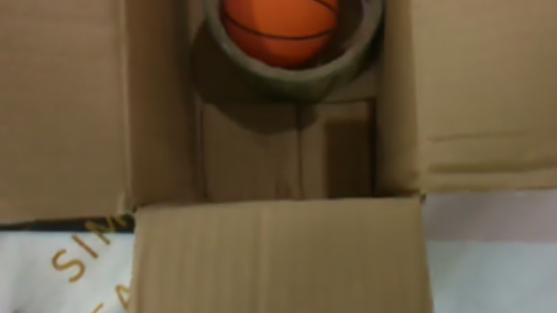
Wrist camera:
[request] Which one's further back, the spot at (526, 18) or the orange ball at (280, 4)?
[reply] orange ball at (280, 4)
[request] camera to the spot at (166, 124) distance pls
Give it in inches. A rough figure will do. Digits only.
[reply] 13
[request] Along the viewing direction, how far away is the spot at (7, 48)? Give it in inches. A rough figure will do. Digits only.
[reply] 10
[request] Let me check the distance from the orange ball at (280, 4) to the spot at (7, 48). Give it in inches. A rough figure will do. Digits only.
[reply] 6
